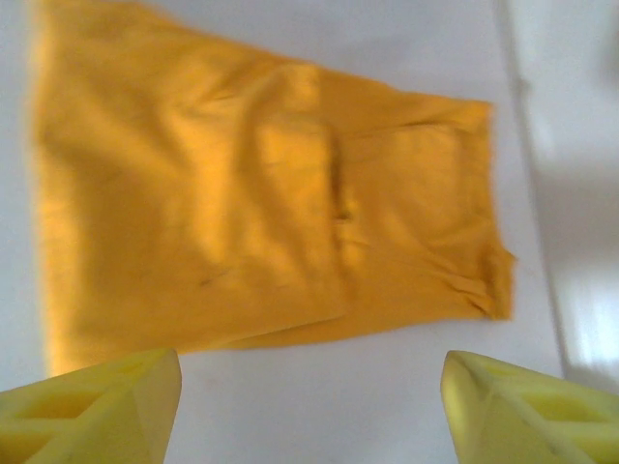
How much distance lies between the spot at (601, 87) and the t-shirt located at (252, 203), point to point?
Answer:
A string stretched from the spot at (601, 87) to the t-shirt located at (252, 203) would measure 45.6 cm.
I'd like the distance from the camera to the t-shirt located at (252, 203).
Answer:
In camera coordinates, the t-shirt located at (252, 203) has a depth of 27.3 cm.
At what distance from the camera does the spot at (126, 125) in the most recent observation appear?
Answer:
The estimated depth of the spot at (126, 125) in the most recent observation from the camera is 24.4 cm.
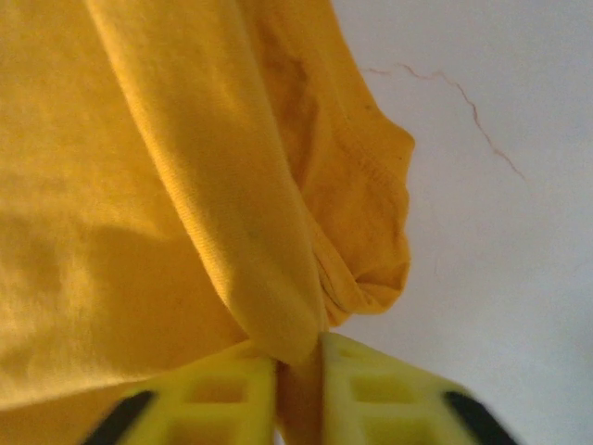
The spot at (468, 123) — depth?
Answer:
The picture puts the spot at (468, 123) at a depth of 17.8 cm.
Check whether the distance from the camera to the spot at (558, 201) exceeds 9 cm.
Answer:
yes
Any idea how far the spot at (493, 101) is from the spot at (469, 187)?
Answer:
The vector from the spot at (493, 101) to the spot at (469, 187) has a length of 4.4 cm.
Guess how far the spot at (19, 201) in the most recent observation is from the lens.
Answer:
The estimated depth of the spot at (19, 201) in the most recent observation from the camera is 13.4 cm.
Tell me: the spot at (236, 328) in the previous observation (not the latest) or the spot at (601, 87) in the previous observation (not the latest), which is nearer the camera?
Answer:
Weighing the spot at (236, 328) in the previous observation (not the latest) against the spot at (601, 87) in the previous observation (not the latest) for camera distance, the nearer is the spot at (236, 328) in the previous observation (not the latest).
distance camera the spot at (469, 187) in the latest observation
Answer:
The spot at (469, 187) in the latest observation lies at roughly 18.1 cm from the camera.
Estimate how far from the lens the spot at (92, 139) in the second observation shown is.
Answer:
The picture puts the spot at (92, 139) in the second observation shown at a depth of 13.7 cm.
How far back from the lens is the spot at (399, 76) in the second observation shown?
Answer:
The spot at (399, 76) in the second observation shown sits 16.7 cm from the camera.
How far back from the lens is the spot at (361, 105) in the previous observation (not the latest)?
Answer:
The z-distance from the camera to the spot at (361, 105) in the previous observation (not the latest) is 35.6 cm.
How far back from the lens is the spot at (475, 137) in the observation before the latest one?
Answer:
Along the camera's viewing axis, the spot at (475, 137) in the observation before the latest one is 42.2 cm out.
